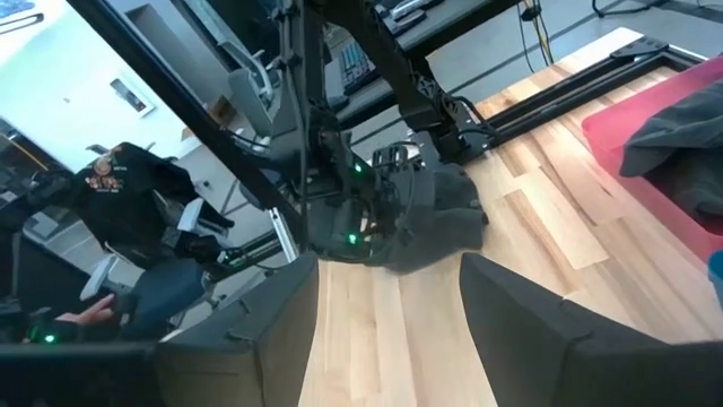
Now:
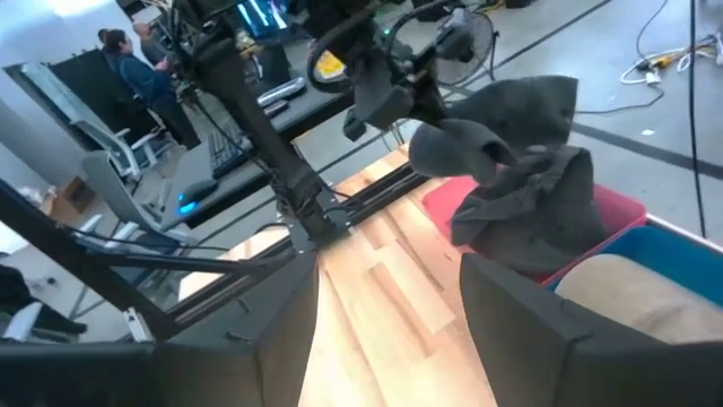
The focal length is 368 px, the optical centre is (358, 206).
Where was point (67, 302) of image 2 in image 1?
[218, 202]
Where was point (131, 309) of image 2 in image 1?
[275, 208]
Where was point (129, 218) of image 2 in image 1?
[264, 133]
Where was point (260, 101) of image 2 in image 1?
[395, 12]
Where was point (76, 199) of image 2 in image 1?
[222, 115]
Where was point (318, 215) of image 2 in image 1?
[453, 135]
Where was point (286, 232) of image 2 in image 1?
[416, 151]
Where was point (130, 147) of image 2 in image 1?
[265, 68]
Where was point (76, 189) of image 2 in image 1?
[222, 106]
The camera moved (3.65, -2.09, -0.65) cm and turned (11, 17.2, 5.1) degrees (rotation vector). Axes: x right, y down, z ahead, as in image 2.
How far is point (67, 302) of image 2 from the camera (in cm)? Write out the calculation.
Match in image 1: (218, 202)
Lens distortion: small
With the camera's turn undone = (218, 202) rotated by (-11, -17.2, -5.1) degrees = (69, 301)
Disparity in x = 69 - 67 = 2 px, too small to triangulate
Depth by eye: about 301.6 cm
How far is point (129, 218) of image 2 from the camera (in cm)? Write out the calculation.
Match in image 1: (264, 133)
Lens distortion: small
With the camera's turn undone = (264, 133) rotated by (-11, -17.2, -5.1) degrees = (131, 215)
Disparity in y = 215 - 218 = -3 px, too small to triangulate
Depth by eye: about 200.5 cm
